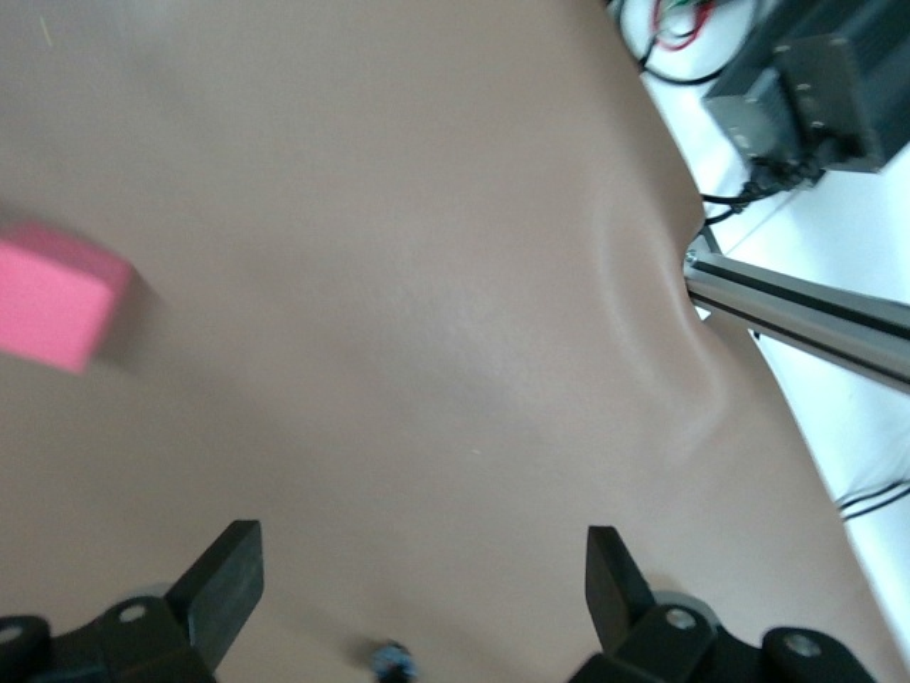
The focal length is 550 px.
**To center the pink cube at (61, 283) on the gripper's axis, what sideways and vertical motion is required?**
21.9 cm left, 8.5 cm up.

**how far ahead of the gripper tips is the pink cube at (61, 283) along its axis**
15.8 cm.

